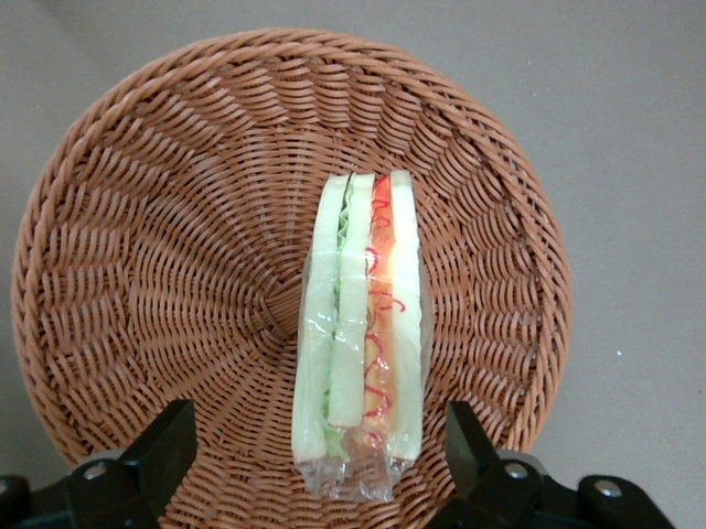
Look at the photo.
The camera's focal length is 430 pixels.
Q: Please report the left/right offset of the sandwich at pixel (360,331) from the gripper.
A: Maybe 0.5 in right.
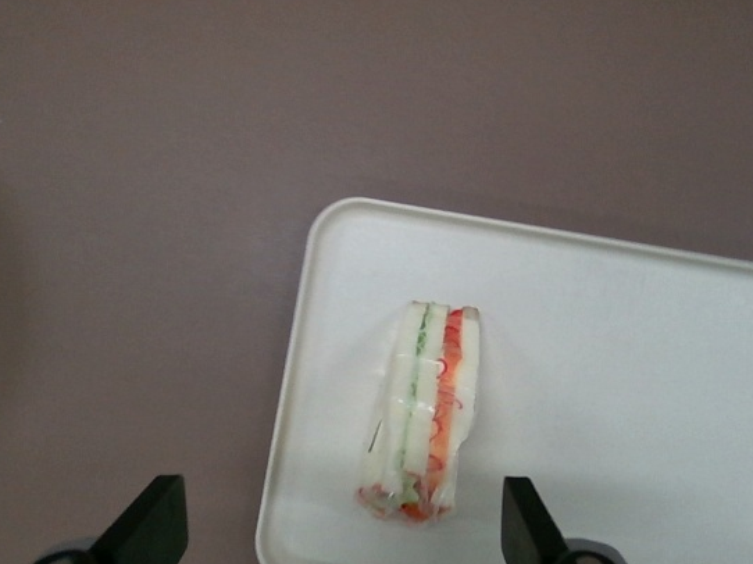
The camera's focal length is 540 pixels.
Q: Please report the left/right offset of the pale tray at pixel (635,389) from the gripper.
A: Maybe 7.1 in right.
